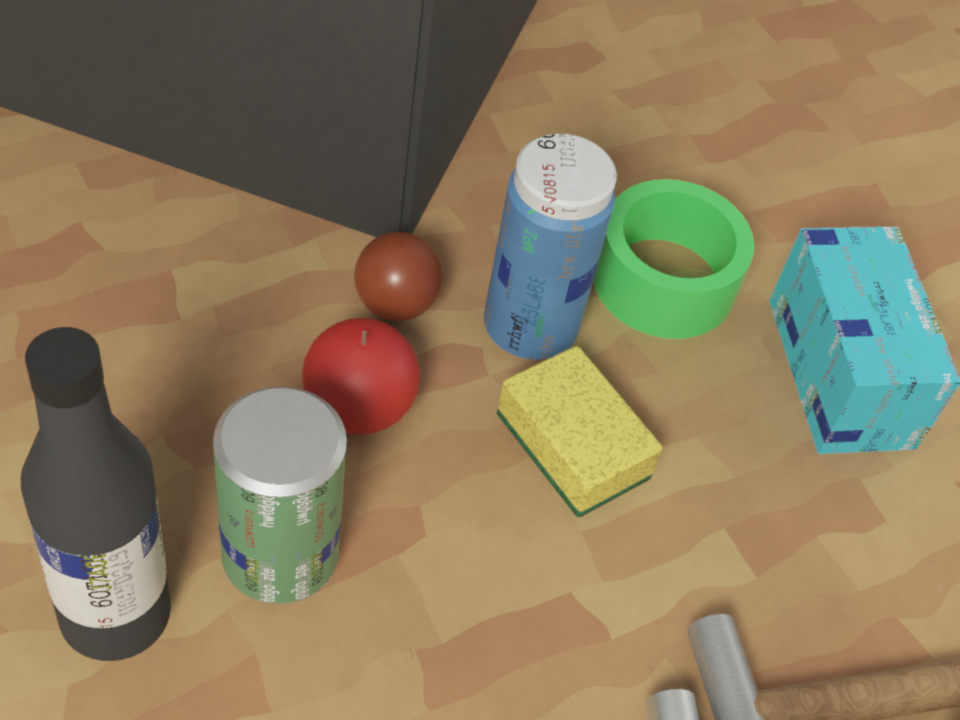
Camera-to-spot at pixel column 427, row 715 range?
about 74.3 cm
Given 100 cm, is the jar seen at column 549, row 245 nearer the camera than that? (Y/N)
Y
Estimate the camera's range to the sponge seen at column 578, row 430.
about 82.2 cm
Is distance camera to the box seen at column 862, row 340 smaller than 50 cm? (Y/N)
N
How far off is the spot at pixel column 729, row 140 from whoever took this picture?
about 104.2 cm
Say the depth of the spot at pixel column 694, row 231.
about 95.6 cm
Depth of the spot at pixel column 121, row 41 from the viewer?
about 88.5 cm
